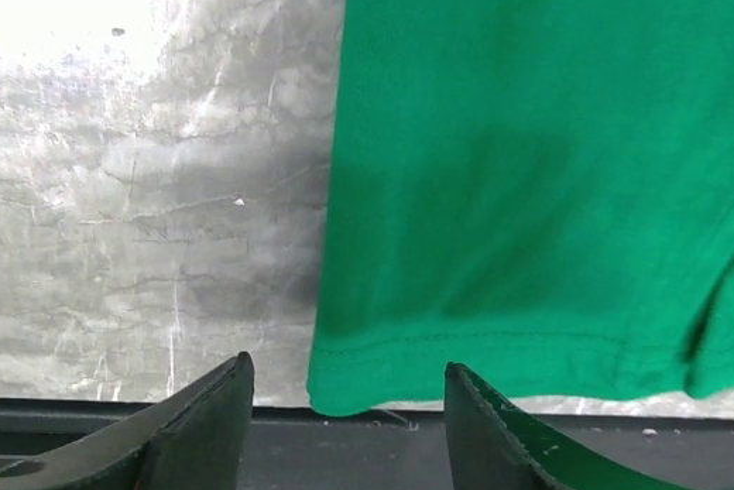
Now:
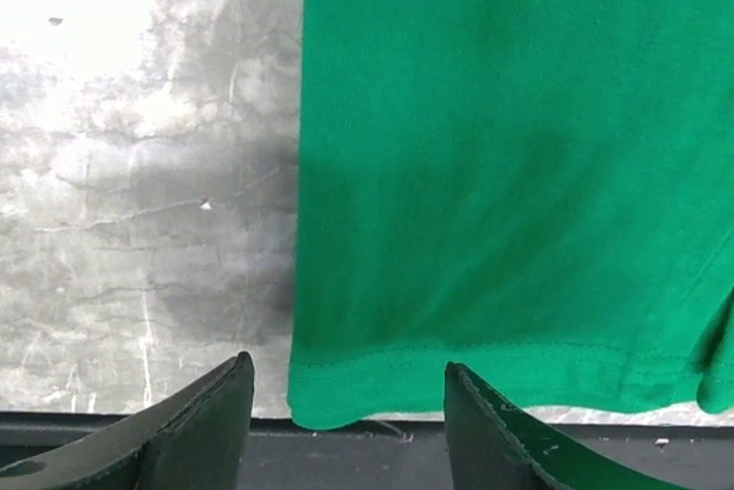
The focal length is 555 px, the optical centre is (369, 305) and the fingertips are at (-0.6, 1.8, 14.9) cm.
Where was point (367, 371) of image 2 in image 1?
[383, 359]
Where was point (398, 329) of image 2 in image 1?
[413, 320]
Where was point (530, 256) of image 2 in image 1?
[534, 251]
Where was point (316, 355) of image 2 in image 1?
[337, 343]
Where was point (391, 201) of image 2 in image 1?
[412, 198]
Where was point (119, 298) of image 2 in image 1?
[152, 288]
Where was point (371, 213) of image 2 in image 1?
[393, 210]
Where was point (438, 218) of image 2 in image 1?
[453, 215]
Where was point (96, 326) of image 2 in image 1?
[128, 315]
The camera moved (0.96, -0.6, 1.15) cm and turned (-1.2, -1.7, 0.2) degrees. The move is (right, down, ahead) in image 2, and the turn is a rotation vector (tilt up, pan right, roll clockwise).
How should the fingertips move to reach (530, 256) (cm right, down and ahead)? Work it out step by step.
In image 1: (534, 251)
Lens distortion: small
Without the rotation = (534, 251) rotated by (1.2, 1.7, -0.2) degrees = (552, 238)
Parallax in x = 552 - 530 = 22 px
Pixels from centre = 552 - 369 = 183 px
Depth = (focal length · move right - pixels from centre · move ahead) / parallax = (555 · 0.96 - 183 · 1.15) / 22 = (532.8 - 210.45) / 22 = 322.35 / 22 = 14.7 cm
Right of the camera = (x - centre x) · depth / focal length = (530 - 369) · 14.7 / 555 = 4.3 cm
Down from the camera = (y - centre y) · depth / focal length = (256 - 305) · 14.7 / 555 = -1.3 cm
From the fingertips = (right, down, depth) - fingertips = (4.3, -1.3, 14.7) - (-0.6, 1.8, 14.9) = (4.9, -3.1, -0.2) cm
Would closing now pinch that exact spot? no
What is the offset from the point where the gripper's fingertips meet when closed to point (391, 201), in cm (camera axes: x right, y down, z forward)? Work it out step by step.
In image 1: (412, 198)
Lens distortion: small
Without the rotation = (412, 198) rotated by (1.2, 1.7, -0.2) degrees = (428, 185)
Parallax in x = 428 - 391 = 37 px
Pixels from centre = 428 - 369 = 59 px
Depth = (focal length · move right - pixels from centre · move ahead) / parallax = (555 · 0.96 - 59 · 1.15) / 37 = (532.8 - 67.85) / 37 = 464.95 / 37 = 12.6 cm
Right of the camera = (x - centre x) · depth / focal length = (391 - 369) · 12.6 / 555 = 0.5 cm
Down from the camera = (y - centre y) · depth / focal length = (201 - 305) · 12.6 / 555 = -2.4 cm
From the fingertips = (right, down, depth) - fingertips = (0.5, -2.4, 12.6) - (-0.6, 1.8, 14.9) = (1.1, -4.2, -2.3) cm
Would closing now pinch that exact spot? no
